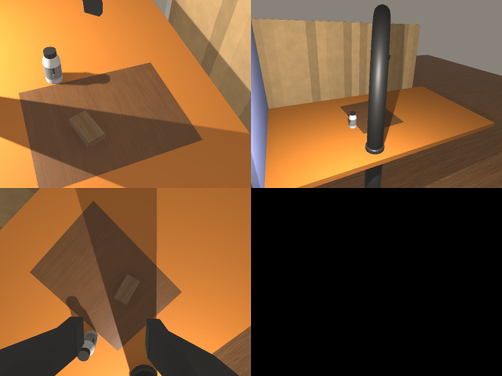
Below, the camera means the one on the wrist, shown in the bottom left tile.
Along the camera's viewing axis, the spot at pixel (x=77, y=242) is 16.1 in out.
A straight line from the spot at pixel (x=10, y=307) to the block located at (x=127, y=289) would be 14.1 in long.
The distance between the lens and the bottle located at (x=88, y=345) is 15.1 in.
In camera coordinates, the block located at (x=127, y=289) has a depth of 16.1 in.
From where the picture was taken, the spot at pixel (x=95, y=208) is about 15.5 in away.
